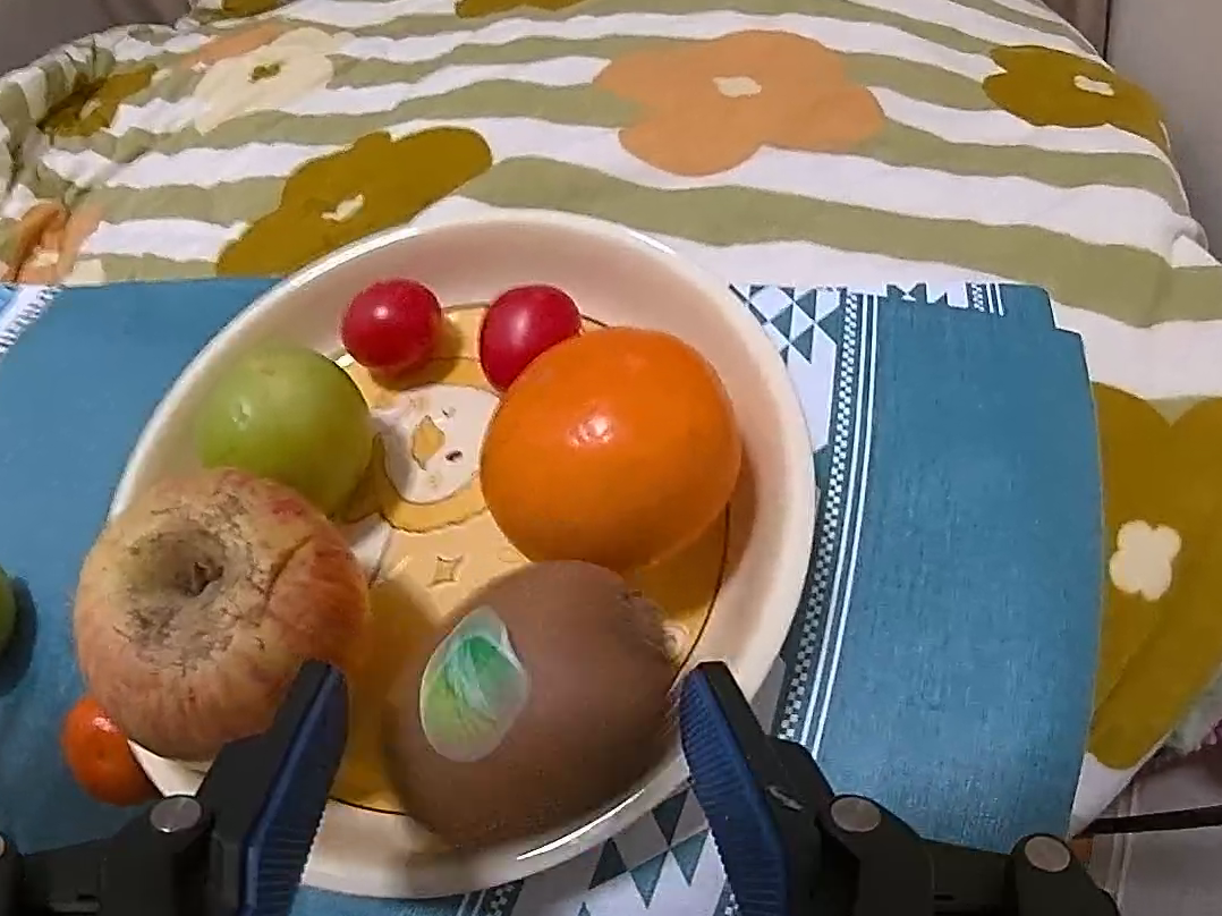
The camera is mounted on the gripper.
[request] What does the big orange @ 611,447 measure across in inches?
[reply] 2 inches
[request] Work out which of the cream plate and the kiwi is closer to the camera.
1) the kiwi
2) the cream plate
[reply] 1
